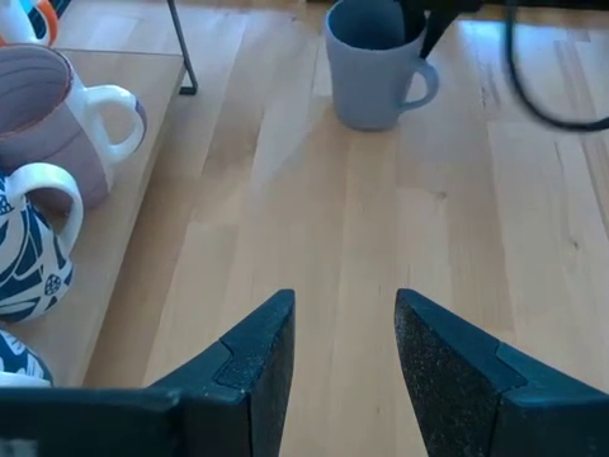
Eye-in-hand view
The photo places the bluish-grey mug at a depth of 353mm.
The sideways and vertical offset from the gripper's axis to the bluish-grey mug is 46mm to the right and 71mm up.
